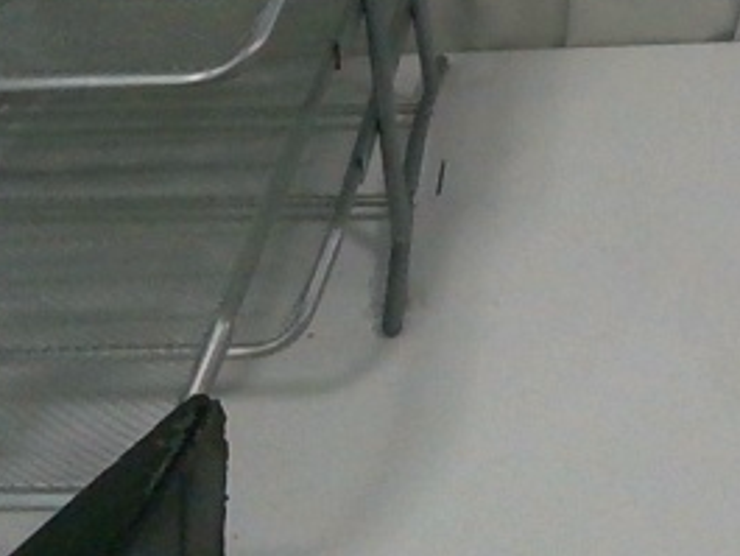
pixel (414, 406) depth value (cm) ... 48.4
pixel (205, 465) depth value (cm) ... 9.9
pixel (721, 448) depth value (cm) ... 44.2
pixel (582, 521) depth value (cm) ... 42.3
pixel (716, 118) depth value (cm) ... 64.5
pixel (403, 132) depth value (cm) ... 65.6
